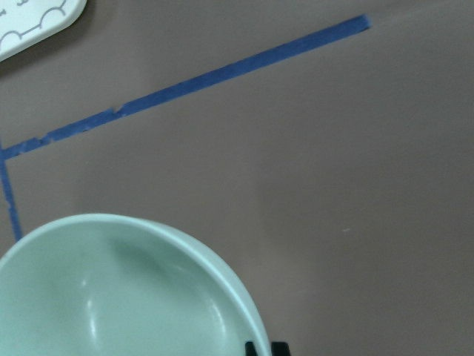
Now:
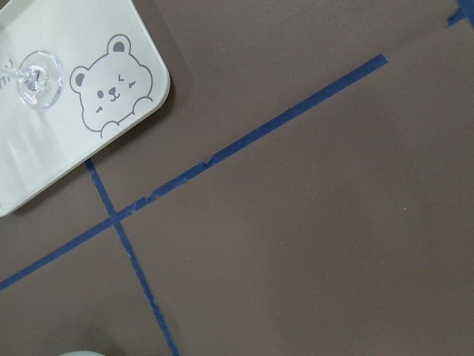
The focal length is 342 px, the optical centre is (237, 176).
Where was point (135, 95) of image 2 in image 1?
[47, 3]
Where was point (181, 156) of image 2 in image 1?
[87, 96]
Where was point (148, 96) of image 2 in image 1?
[61, 7]
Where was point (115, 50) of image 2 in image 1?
out of view
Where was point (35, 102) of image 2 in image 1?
out of view
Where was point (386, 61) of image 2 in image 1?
[369, 27]
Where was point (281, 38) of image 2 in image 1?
out of view
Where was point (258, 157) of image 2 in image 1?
[179, 119]
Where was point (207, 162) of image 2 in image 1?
[115, 112]
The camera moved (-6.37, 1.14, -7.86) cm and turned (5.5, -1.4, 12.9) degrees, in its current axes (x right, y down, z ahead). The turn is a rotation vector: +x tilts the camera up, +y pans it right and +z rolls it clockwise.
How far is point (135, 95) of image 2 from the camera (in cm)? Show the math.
In image 1: (47, 3)
Lens distortion: small
Corrected for the turn = (47, 3) rotated by (-5.5, 1.4, -12.9) degrees = (36, 87)
Disparity in x = 36 − 135 = -99 px
Pixels from centre = 36 − 237 = -201 px
Depth = (focal length × move right − pixels from centre × move ahead) / disparity = (342 × (-6.37) − (-201) × (-7.86)) / (-99) = (-2178.54 − 1579.86) / (-99) = -3758.4 / (-99) = 38.0 cm
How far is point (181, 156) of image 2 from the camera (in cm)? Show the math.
In image 1: (87, 96)
Lens distortion: small
Corrected for the turn = (87, 96) rotated by (-5.5, 1.4, -12.9) degrees = (89, 164)
Disparity in x = 89 − 181 = -92 px
Pixels from centre = 89 − 237 = -148 px
Depth = (focal length × move right − pixels from centre × move ahead) / disparity = (342 × (-6.37) − (-148) × (-7.86)) / (-92) = (-2178.54 − 1163.28) / (-92) = -3341.82 / (-92) = 36.3 cm
